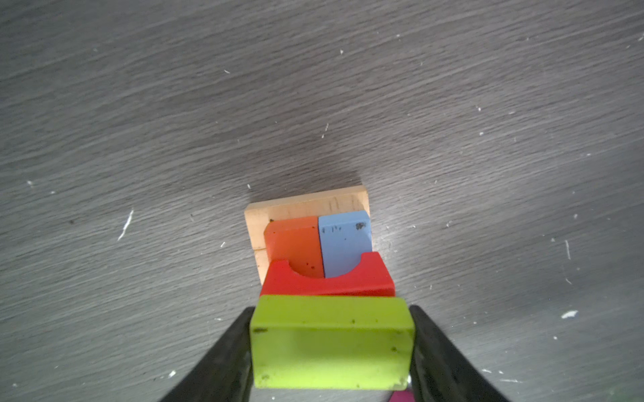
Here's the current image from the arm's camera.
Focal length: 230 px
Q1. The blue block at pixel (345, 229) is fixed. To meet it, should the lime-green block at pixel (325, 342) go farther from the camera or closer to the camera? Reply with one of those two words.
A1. farther

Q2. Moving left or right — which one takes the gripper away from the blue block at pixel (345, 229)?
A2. left

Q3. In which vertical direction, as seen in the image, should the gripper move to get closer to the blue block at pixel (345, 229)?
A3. up

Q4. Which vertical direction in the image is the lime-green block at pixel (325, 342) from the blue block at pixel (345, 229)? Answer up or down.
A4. down

